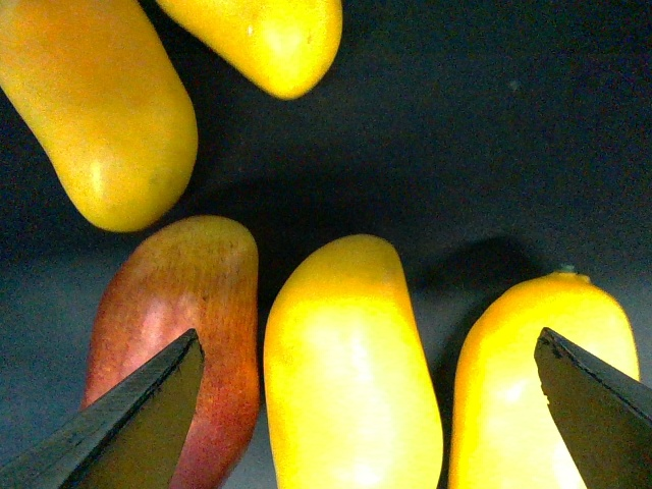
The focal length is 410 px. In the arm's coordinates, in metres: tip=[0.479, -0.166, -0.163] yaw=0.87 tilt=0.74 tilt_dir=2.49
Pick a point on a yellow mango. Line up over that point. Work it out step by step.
Yellow mango: pixel (346, 368)
Spot straight below the gripper: (354, 340)
Offset right in the image ≈ -0.003 m
Offset up in the image ≈ -0.009 m
Image right, in the arm's axes = (cos(yaw), sin(yaw)) = (cos(0.87), sin(0.87)) = (0.645, 0.764)
Image up, in the arm's axes = (-sin(yaw), cos(yaw)) = (-0.764, 0.645)
Move = offset right × image right + offset up × image up = -0.003 × (0.645, 0.764) + (-0.009) × (-0.764, 0.645) = (0.005, -0.008) m
Target = tip + move = (0.479, -0.166) + (0.005, -0.008) = (0.484, -0.174) m
Distance to move = √(0.005² + (-0.008)²) = 0.009 m
Lined up to begin with (within 0.02 m)? 0.009 < 0.02, so yes
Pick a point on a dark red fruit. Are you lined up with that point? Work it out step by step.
Dark red fruit: pixel (184, 317)
Spot straight below the gripper: (354, 340)
Offset right in the image ≈ -0.058 m
Offset up in the image ≈ 0.006 m
Image right, in the arm's axes = (cos(yaw), sin(yaw)) = (cos(0.87), sin(0.87)) = (0.645, 0.764)
Image up, in the arm's axes = (-sin(yaw), cos(yaw)) = (-0.764, 0.645)
Move = offset right × image right + offset up × image up = -0.058 × (0.645, 0.764) + 0.006 × (-0.764, 0.645) = (-0.042, -0.040) m
Target = tip + move = (0.479, -0.166) + (-0.042, -0.040) = (0.437, -0.206) m
Distance to move = √((-0.042)² + (-0.040)²) = 0.058 m
Lined up (within 0.02 m)? 0.058 ≥ 0.02, so no
